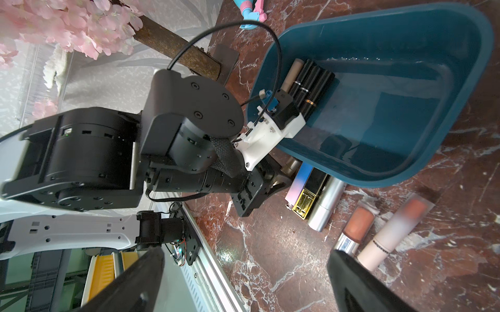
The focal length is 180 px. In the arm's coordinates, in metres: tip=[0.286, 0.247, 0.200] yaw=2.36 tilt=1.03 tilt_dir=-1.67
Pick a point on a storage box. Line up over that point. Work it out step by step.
Storage box: at (406, 95)
Going straight down, the gripper lands at: (349, 230)
Gap right in the picture ≈ 0.075 m
Gap up in the picture ≈ 0.146 m
Picture right, in the arm's axes = (cos(yaw), sin(yaw)) = (cos(2.36), sin(2.36)) = (-0.710, 0.704)
Picture up, in the arm's axes = (-sin(yaw), cos(yaw)) = (-0.704, -0.710)
Move = gap right × picture right + gap up × picture up = 0.075 × (-0.710, 0.704) + 0.146 × (-0.704, -0.710) = (-0.156, -0.051) m
Target = tip + move = (0.286, 0.247) + (-0.156, -0.051) = (0.130, 0.196) m
Distance to move = √((-0.156)² + (-0.051)²) = 0.164 m
Lined up already (within 0.02 m)? 0.164 ≥ 0.02, so no
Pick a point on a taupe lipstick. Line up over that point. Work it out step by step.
Taupe lipstick: at (290, 163)
Going straight down, the gripper lands at: (349, 230)
Gap right in the picture ≈ -0.076 m
Gap up in the picture ≈ 0.091 m
Picture right, in the arm's axes = (cos(yaw), sin(yaw)) = (cos(2.36), sin(2.36)) = (-0.710, 0.704)
Picture up, in the arm's axes = (-sin(yaw), cos(yaw)) = (-0.704, -0.710)
Move = gap right × picture right + gap up × picture up = -0.076 × (-0.710, 0.704) + 0.091 × (-0.704, -0.710) = (-0.010, -0.118) m
Target = tip + move = (0.286, 0.247) + (-0.010, -0.118) = (0.276, 0.129) m
Distance to move = √((-0.010)² + (-0.118)²) = 0.118 m
Lined up already (within 0.02 m)? 0.118 ≥ 0.02, so no
